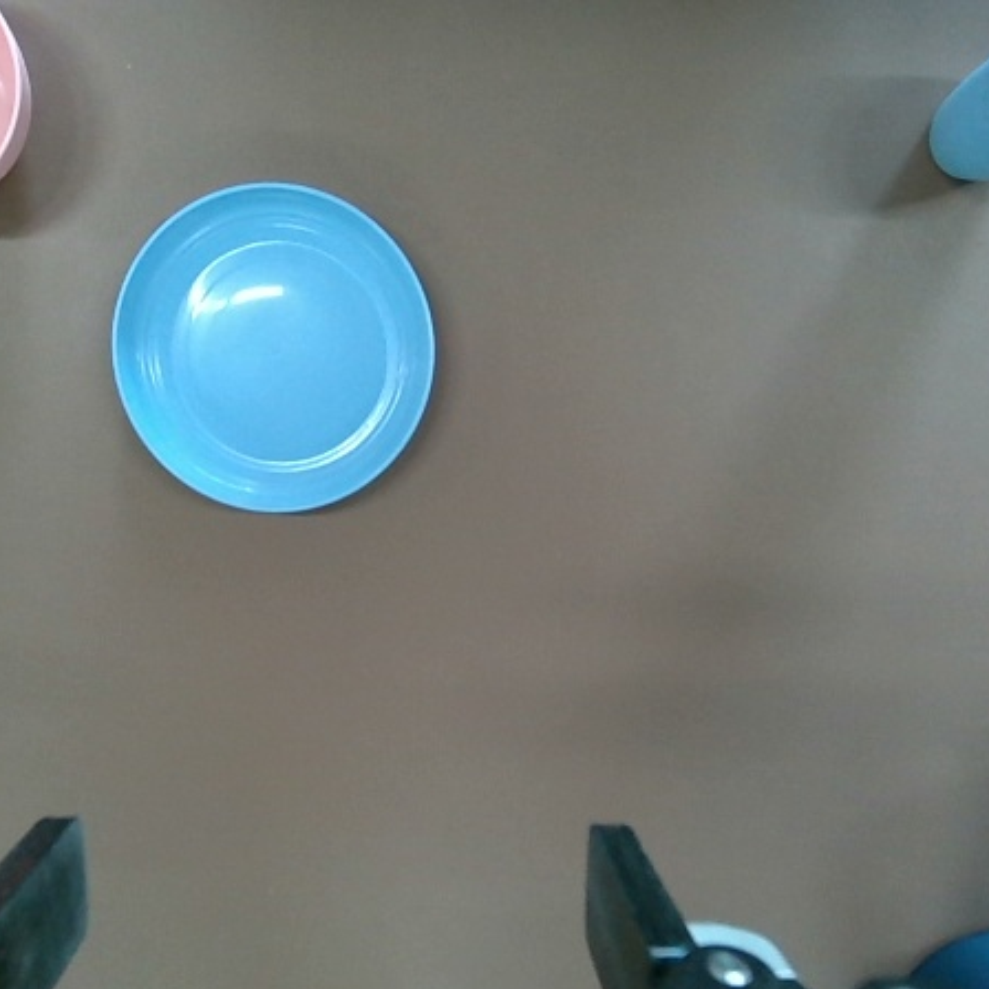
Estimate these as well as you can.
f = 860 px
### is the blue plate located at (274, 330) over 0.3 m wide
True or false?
false

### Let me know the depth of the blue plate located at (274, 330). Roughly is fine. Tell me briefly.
The camera is separated from the blue plate located at (274, 330) by 54 cm.

